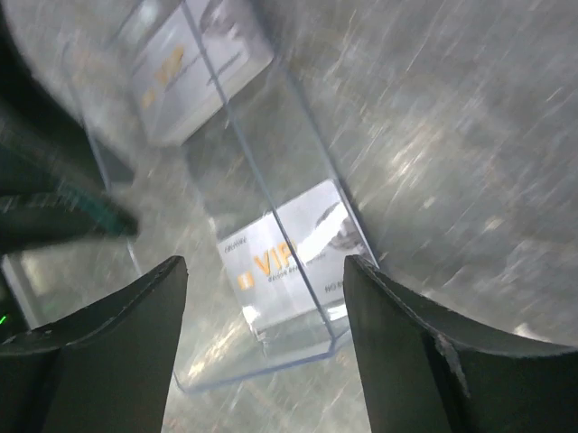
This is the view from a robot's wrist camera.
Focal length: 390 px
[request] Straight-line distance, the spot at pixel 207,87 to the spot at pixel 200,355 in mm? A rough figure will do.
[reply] 177
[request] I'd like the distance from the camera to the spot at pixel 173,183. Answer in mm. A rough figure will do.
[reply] 263
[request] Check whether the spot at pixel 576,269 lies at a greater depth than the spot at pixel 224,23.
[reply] No.
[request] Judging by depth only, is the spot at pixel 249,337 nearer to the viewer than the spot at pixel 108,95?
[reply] Yes.
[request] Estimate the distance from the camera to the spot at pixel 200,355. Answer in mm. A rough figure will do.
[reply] 265
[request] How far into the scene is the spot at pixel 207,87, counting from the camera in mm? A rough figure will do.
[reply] 232
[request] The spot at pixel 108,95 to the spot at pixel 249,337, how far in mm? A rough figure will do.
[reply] 212
